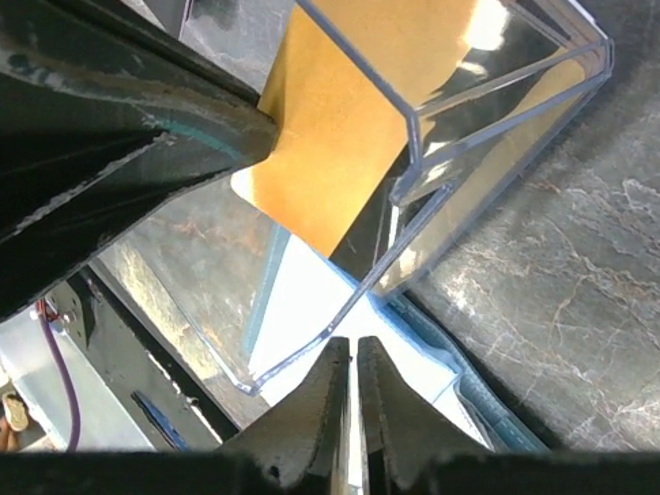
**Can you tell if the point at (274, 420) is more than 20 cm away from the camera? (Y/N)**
N

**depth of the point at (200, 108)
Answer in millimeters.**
Estimated at 115 mm.

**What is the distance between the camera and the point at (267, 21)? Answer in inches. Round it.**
I'd say 7 in.

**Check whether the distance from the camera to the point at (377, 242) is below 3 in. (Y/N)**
N

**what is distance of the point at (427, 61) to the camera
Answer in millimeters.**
Close to 124 mm.

